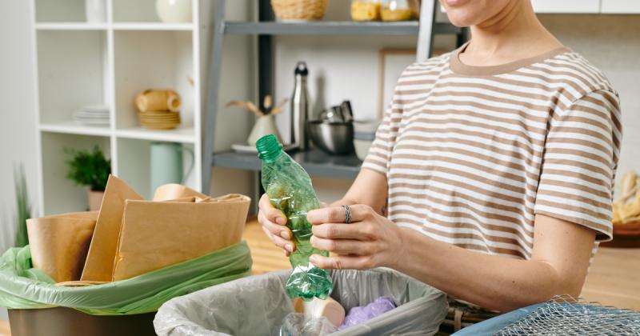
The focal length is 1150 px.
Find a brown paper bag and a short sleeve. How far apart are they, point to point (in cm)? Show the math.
Brown paper bag: at (177, 231), depth ≈ 177.9 cm
Short sleeve: at (582, 163), depth ≈ 169.3 cm
Difference in the image plane ≈ 61.9 cm
Depth difference = 177.9 − 169.3 = 8.6 cm
Total distance = √(difference in the image plane² + depth difference²) = √(61.9² + 8.6²) = 62.5 cm
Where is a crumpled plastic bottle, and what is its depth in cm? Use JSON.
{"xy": [294, 208], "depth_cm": 160.7}
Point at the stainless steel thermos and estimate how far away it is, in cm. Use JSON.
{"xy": [300, 107], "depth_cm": 325.7}
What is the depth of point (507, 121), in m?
1.809
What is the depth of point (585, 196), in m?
1.687
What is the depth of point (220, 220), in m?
1.837
